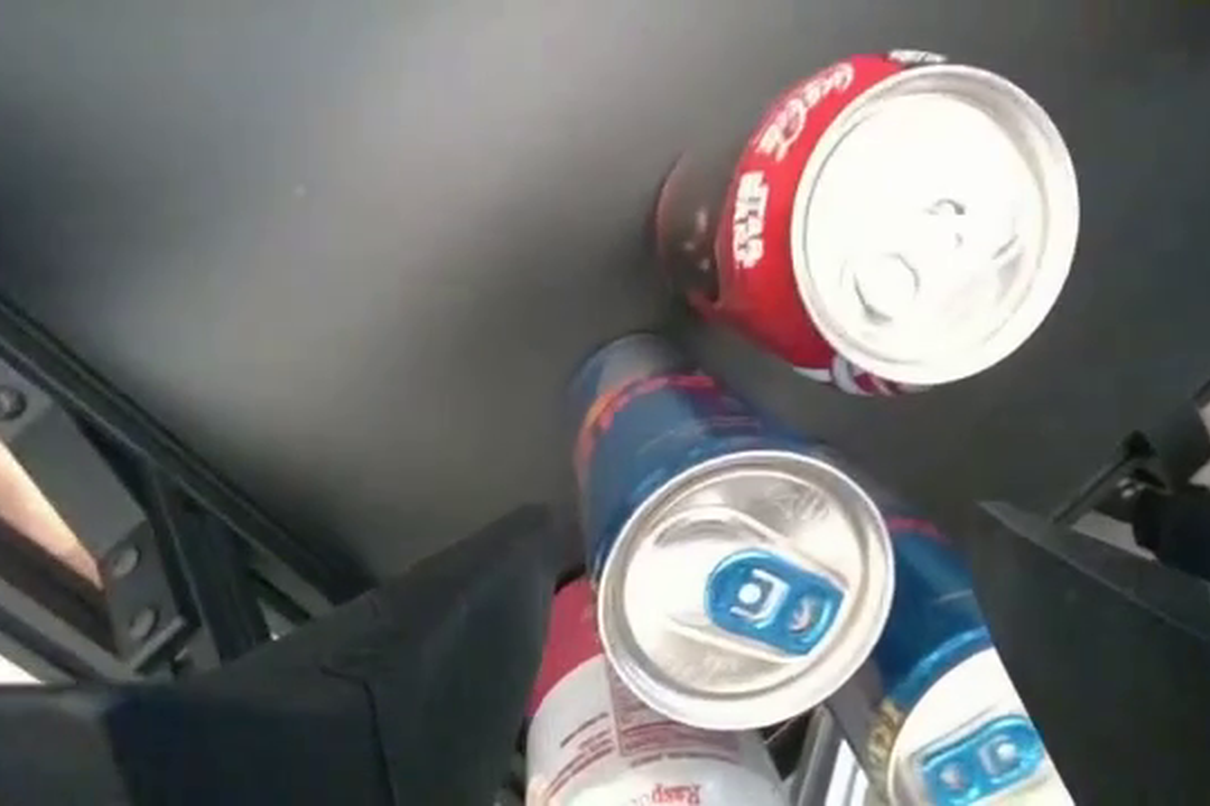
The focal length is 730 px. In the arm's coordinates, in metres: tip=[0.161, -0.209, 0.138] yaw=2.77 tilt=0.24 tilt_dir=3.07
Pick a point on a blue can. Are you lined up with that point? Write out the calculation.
Blue can: at (740, 594)
Where the gripper would land: (731, 500)
Gap right in the picture ≈ 0.001 m
Gap up in the picture ≈ -0.017 m
Picture right, in the arm's axes = (cos(yaw), sin(yaw)) = (cos(2.77), sin(2.77)) = (-0.932, 0.363)
Picture up, in the arm's axes = (-sin(yaw), cos(yaw)) = (-0.363, -0.932)
Move = gap right · picture right + gap up · picture up = 0.001 · (-0.932, 0.363) + (-0.017) · (-0.363, -0.932) = (0.005, 0.016) m
Goal = tip + move = (0.161, -0.209) + (0.005, 0.016) = (0.166, -0.193) m
Length of the move = √(0.005² + 0.016²) = 0.017 m
Lined up (within 0.02 m)? 0.017 < 0.02, so yes
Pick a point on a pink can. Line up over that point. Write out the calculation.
Pink can: at (619, 739)
Where the gripper would land: (731, 500)
Gap right in the picture ≈ -0.018 m
Gap up in the picture ≈ -0.068 m
Picture right, in the arm's axes = (cos(yaw), sin(yaw)) = (cos(2.77), sin(2.77)) = (-0.932, 0.363)
Picture up, in the arm's axes = (-sin(yaw), cos(yaw)) = (-0.363, -0.932)
Move = gap right · picture right + gap up · picture up = -0.018 · (-0.932, 0.363) + (-0.068) · (-0.363, -0.932) = (0.041, 0.057) m
Goal = tip + move = (0.161, -0.209) + (0.041, 0.057) = (0.202, -0.152) m
Length of the move = √(0.041² + 0.057²) = 0.070 m
Lined up to begin with (within 0.02 m)? 0.070 ≥ 0.02, so no
